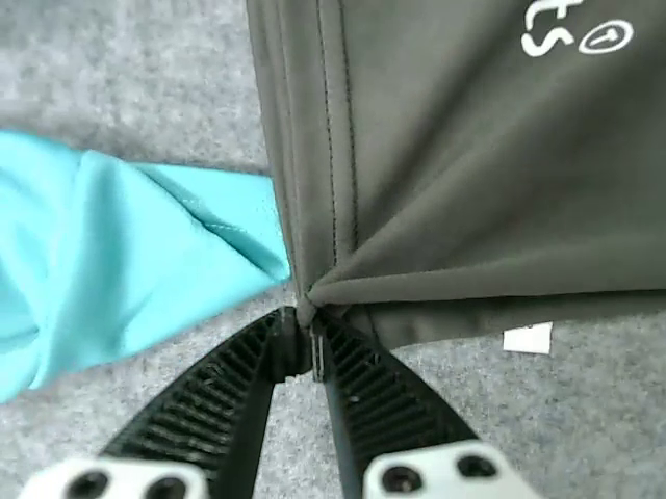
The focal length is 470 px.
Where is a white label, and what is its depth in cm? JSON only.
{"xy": [528, 339], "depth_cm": 14.5}
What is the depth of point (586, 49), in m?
0.12
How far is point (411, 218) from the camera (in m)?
0.13
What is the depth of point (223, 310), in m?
0.14
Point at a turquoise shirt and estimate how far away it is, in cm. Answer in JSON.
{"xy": [114, 240], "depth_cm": 13.5}
